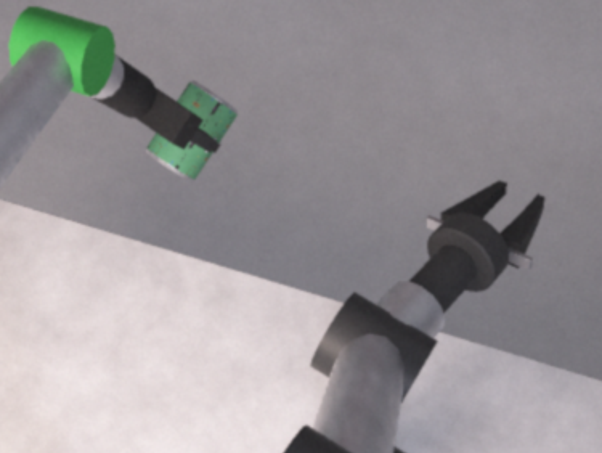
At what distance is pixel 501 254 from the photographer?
2.513 feet

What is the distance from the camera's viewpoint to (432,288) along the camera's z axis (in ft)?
2.407

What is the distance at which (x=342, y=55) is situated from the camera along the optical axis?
6.487ft

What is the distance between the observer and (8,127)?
0.619 metres

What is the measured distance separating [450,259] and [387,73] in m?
1.268

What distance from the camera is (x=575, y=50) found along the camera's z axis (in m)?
1.965

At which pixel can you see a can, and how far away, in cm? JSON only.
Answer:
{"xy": [212, 124], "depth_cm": 99.2}

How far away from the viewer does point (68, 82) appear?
68.5 cm

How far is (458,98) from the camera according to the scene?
1924 millimetres

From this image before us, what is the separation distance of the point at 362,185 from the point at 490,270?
3.587ft

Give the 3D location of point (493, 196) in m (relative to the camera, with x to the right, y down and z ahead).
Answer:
(0.207, -0.032, 0.842)

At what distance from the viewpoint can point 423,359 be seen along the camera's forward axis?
0.668 metres

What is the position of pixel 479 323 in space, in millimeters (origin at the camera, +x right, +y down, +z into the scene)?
(393, 214, 1715)
